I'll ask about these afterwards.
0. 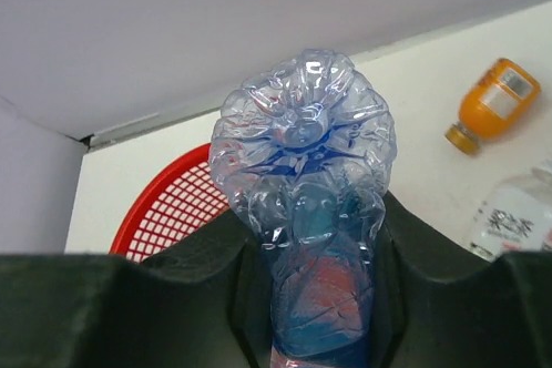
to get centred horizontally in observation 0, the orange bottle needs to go left.
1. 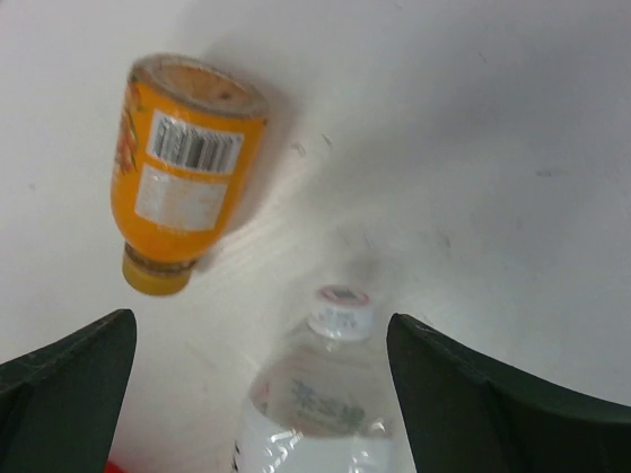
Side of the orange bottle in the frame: left.
